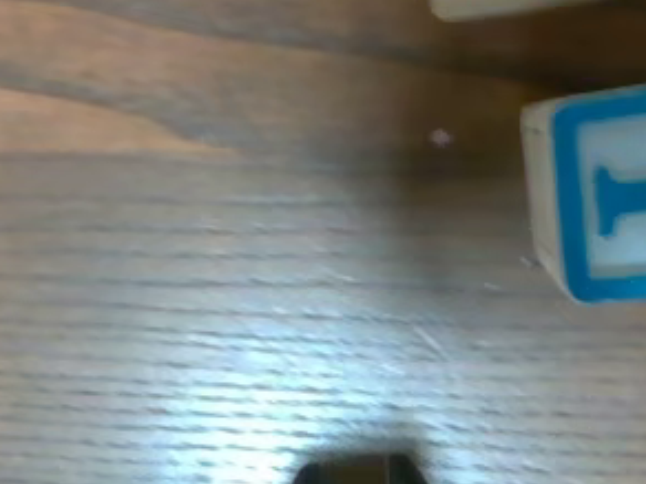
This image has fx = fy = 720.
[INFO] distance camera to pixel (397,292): 14.1 centimetres
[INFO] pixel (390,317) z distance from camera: 14.2 centimetres
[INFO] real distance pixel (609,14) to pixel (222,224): 8.2 centimetres
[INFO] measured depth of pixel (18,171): 14.9 centimetres
